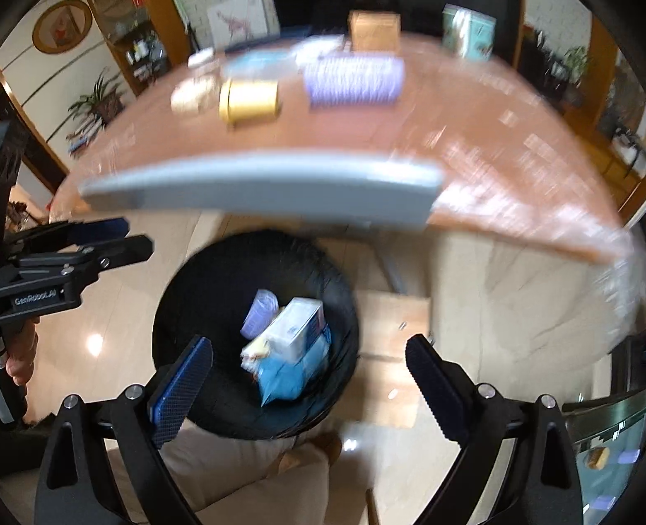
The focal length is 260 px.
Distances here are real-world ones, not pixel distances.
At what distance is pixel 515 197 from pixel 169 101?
0.411 meters

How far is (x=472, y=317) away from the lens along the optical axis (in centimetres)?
85.5

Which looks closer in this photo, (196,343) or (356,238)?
(196,343)

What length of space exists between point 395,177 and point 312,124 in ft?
0.304

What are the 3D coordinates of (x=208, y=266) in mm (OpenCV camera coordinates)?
(-146, 5, 303)

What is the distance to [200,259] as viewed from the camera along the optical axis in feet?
0.954

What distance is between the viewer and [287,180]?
124 mm

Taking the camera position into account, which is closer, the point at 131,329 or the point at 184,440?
the point at 184,440

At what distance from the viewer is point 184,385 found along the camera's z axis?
2.99 inches

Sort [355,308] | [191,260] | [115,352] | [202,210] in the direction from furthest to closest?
[115,352] > [191,260] > [355,308] > [202,210]

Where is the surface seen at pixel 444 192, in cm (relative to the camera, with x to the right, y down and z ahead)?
(6.7, -3.8, 12.5)

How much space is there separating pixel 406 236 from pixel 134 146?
3.302 ft

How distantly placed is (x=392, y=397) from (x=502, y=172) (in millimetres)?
408

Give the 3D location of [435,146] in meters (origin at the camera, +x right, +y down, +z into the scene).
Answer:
(0.075, -0.076, 0.144)

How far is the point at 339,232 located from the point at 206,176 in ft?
2.895

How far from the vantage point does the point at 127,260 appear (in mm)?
120

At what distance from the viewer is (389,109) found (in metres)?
0.170

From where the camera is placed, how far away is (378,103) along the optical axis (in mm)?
172

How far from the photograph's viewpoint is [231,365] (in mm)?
348

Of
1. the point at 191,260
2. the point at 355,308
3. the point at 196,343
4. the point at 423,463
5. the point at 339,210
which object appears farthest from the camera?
the point at 423,463

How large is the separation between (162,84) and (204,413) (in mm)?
577

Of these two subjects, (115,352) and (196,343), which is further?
(115,352)

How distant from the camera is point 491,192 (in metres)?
0.122
